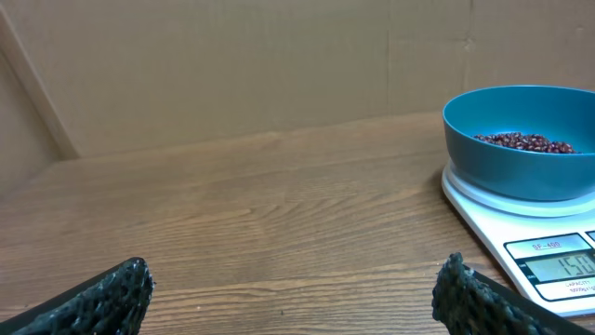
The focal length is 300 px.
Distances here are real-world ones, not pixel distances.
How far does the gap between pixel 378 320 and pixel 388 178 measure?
0.209 metres

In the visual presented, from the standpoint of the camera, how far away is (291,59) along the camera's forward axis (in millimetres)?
550

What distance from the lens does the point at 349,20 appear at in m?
0.521

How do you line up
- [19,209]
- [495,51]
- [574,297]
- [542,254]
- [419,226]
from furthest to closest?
[495,51], [19,209], [419,226], [542,254], [574,297]

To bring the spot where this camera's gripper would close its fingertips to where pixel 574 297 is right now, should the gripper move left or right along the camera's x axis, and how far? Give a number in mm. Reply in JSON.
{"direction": "right", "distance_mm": 206}

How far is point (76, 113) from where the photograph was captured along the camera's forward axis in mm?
591

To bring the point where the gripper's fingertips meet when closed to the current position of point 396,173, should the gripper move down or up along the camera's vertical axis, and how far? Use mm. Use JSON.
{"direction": "up", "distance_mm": 27}

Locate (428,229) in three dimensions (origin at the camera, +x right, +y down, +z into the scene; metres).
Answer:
(0.138, 0.065, 0.321)

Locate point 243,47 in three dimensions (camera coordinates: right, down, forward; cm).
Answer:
(-10.0, -21.6, 53.8)

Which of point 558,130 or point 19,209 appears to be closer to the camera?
point 558,130

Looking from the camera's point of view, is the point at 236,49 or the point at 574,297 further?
the point at 236,49

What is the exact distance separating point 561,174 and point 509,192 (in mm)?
46

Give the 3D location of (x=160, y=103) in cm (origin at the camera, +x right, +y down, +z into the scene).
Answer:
(-27.0, -12.6, 58.4)

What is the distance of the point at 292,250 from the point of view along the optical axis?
12.70 inches

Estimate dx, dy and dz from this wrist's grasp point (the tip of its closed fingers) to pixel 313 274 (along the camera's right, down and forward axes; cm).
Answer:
(1.5, 6.9, 19.8)

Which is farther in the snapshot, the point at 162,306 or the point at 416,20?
the point at 416,20

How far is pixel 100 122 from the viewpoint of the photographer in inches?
23.62

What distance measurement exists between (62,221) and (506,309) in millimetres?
542

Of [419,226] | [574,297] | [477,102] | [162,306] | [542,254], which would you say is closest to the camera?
[574,297]

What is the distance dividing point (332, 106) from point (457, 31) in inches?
10.12

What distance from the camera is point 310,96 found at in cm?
58.5

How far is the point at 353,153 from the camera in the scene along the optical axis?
48.5 cm

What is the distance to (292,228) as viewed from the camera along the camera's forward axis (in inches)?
13.90

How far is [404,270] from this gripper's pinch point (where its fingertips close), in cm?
22.0

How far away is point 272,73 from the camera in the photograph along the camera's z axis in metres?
0.561

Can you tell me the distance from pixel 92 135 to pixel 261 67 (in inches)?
14.88
